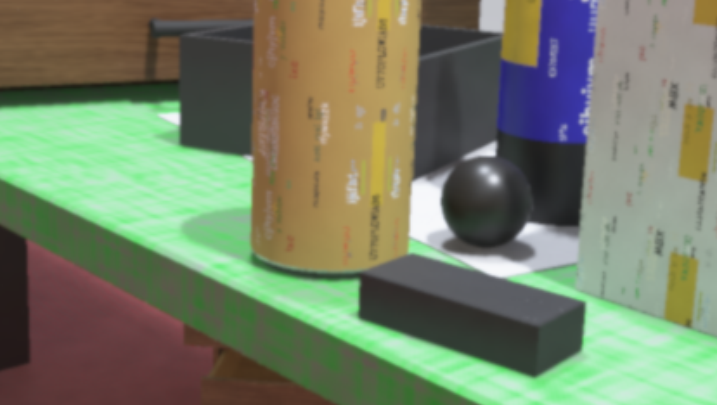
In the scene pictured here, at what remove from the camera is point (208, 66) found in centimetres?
64.2

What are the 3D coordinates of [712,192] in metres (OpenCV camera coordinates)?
(0.124, -0.003, 0.396)

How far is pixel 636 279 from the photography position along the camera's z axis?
42.6cm

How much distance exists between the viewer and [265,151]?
0.45 m

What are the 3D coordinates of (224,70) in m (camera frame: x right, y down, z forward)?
(-0.075, -0.074, 0.638)

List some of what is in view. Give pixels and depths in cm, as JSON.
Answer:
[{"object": "block", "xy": [473, 312], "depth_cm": 37.7}, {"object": "can", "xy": [333, 113], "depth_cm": 43.0}]

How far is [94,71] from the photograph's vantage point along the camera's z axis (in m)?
0.77

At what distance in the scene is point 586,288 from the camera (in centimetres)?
44.4

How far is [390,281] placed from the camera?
0.40 metres

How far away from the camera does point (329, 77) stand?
0.43 metres

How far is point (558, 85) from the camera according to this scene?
51.2 cm
